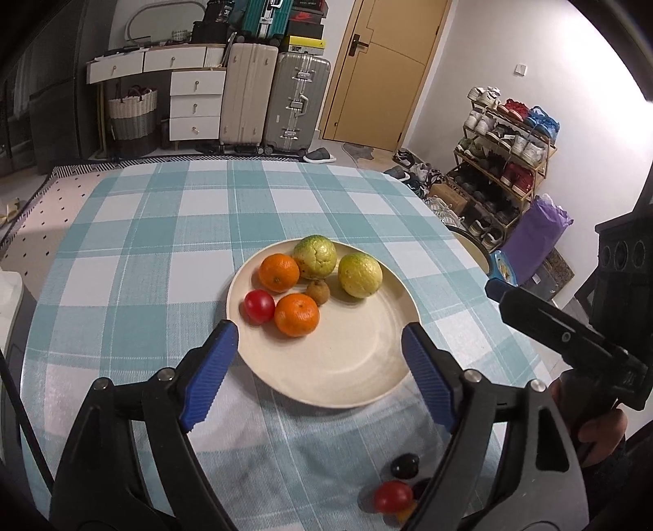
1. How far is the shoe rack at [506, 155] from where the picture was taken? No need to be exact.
approximately 52in
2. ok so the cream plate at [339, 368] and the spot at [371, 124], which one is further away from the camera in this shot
the spot at [371, 124]
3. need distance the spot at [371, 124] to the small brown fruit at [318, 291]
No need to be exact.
approximately 96in
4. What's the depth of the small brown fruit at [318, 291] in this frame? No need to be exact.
approximately 11in
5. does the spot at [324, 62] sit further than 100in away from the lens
no
